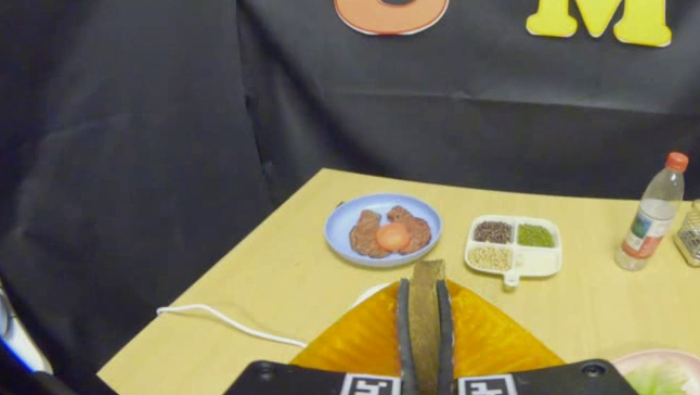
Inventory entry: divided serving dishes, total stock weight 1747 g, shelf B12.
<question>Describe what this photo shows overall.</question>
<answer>A gripper with orange fingers holds a brownish, block-like object over a light wooden table. On the table are a blue plate of what looks like meat with a round orange-red piece, a white divided dish with small grains or seeds, a plastic bottle with a red cap, and part of a pink dish at the lower right. Dark fabric hangs behind, with parts of large orange and yellow letters at the top.</answer>
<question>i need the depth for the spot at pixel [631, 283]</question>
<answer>410mm.</answer>
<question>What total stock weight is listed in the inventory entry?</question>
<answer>The listed total stock weight is 1747 g.</answer>
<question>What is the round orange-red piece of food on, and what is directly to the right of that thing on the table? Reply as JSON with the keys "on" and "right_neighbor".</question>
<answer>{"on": "blue plate", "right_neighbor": "white divided dish"}</answer>
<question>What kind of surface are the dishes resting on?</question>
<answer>A light wooden table</answer>
